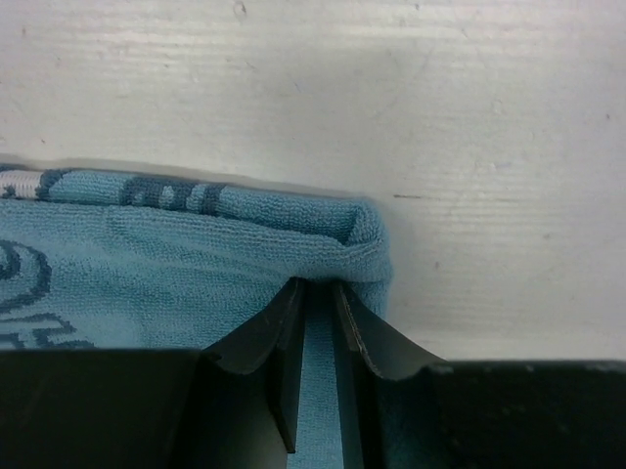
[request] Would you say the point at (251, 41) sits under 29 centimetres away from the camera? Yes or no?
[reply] yes
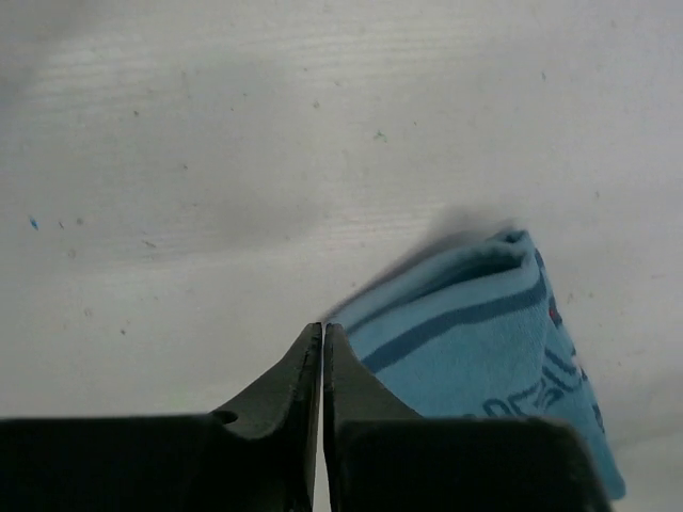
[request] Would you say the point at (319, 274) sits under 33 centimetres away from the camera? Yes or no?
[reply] yes
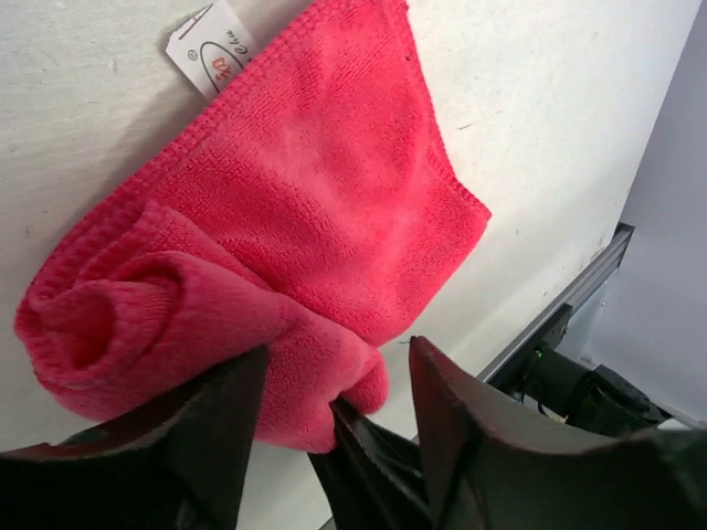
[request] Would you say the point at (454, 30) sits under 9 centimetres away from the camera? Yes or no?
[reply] no
